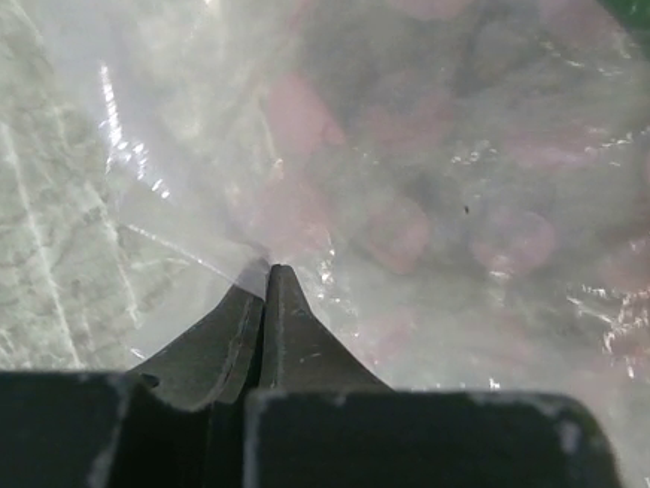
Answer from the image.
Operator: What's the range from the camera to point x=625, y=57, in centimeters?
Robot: 16.9
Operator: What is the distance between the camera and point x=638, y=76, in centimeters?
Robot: 17.2
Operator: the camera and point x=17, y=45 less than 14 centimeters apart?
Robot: No
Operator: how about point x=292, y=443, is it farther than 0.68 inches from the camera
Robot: Yes
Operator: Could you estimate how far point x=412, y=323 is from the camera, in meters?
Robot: 0.242
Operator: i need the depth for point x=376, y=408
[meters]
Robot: 0.034
